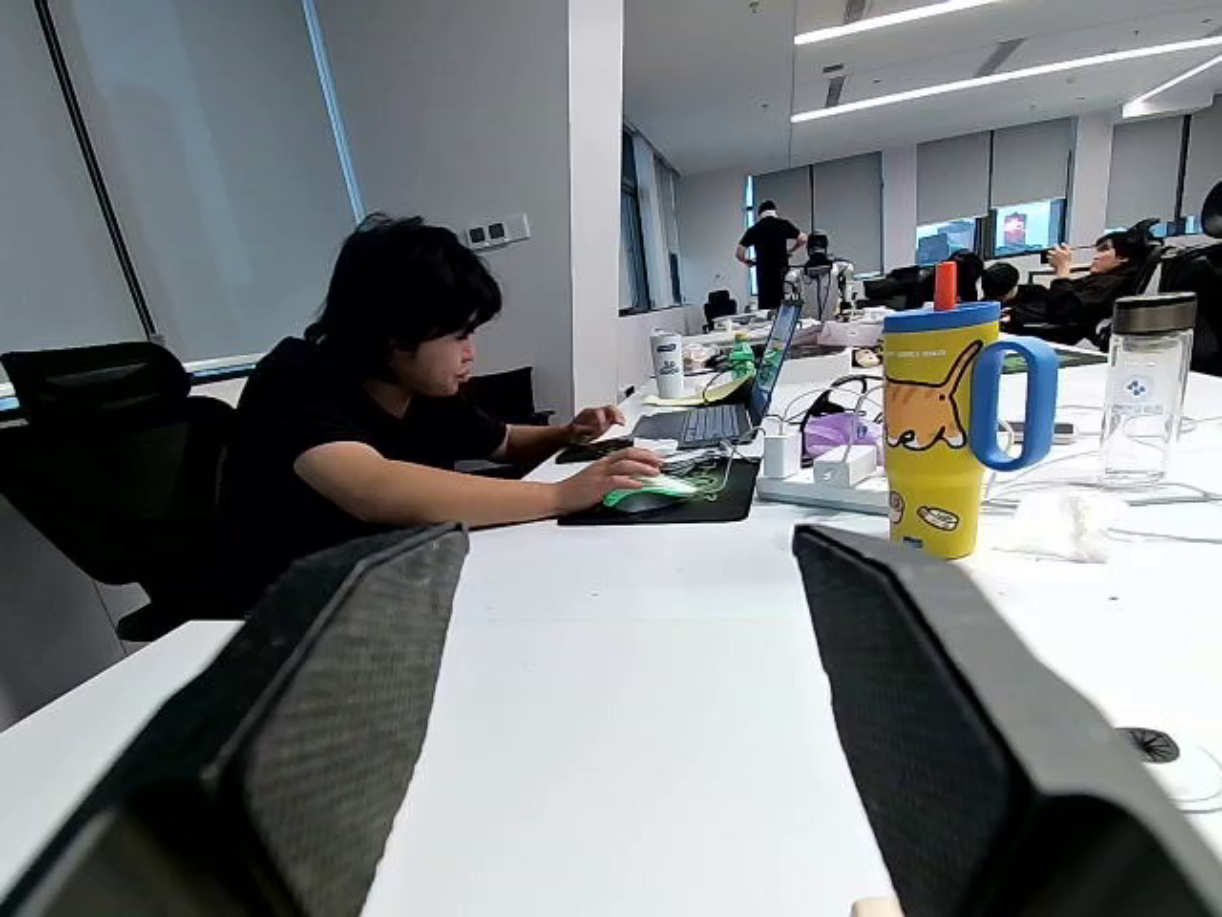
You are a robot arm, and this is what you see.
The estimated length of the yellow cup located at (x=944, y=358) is 0.208 m.
